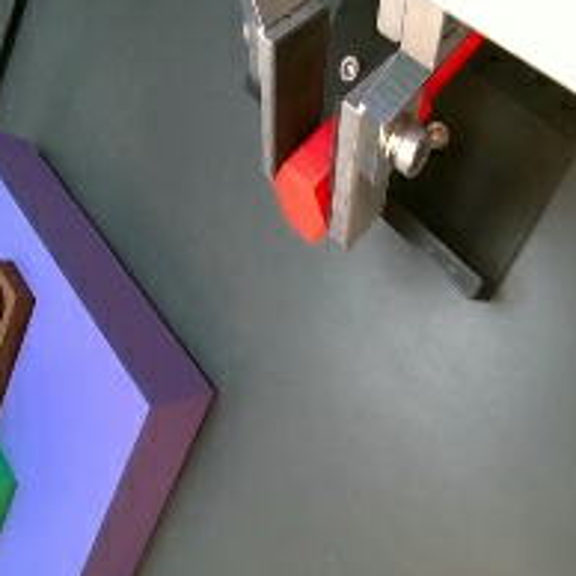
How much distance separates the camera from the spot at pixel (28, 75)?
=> Approx. 0.375 m
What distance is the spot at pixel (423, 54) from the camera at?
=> Approx. 0.105 m
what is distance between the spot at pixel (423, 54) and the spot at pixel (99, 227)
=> Approx. 0.275 m
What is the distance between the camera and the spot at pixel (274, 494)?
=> Approx. 0.250 m
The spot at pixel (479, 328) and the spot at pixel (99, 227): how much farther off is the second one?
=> Approx. 0.124 m
